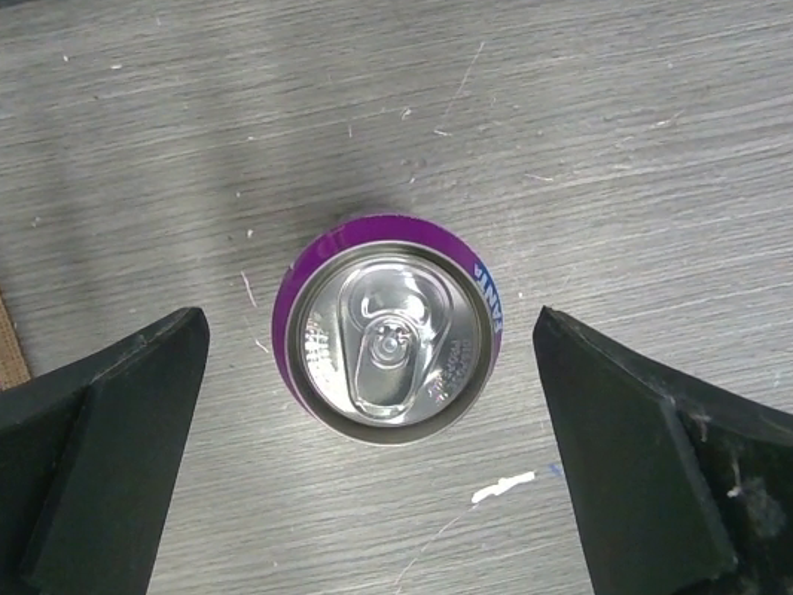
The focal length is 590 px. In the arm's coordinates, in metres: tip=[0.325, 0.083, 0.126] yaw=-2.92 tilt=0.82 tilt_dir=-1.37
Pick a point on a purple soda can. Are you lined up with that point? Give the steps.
Purple soda can: at (387, 311)
Going straight down, the gripper lands at: (368, 322)
Gap right in the image ≈ 0.005 m
Gap up in the image ≈ 0.002 m
Image right, in the arm's axes = (cos(yaw), sin(yaw)) = (cos(-2.92), sin(-2.92)) = (-0.976, -0.220)
Image up, in the arm's axes = (-sin(yaw), cos(yaw)) = (0.220, -0.976)
Move = gap right · image right + gap up · image up = 0.005 · (-0.976, -0.220) + 0.002 · (0.220, -0.976) = (-0.004, -0.003) m
Target = tip + move = (0.325, 0.083) + (-0.004, -0.003) = (0.321, 0.080) m
Distance to move = √((-0.004)² + (-0.003)²) = 0.005 m
Lined up (within 0.02 m)? 0.005 < 0.02, so yes
